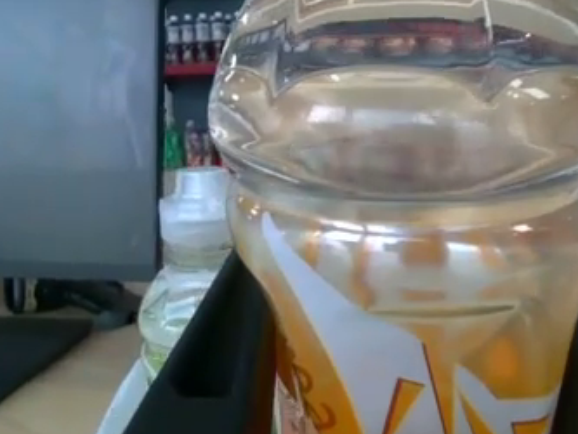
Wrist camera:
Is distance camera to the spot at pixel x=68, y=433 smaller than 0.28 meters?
no
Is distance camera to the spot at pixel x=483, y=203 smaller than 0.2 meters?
yes
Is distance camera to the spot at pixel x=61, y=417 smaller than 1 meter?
yes
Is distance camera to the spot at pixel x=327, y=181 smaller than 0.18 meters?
yes
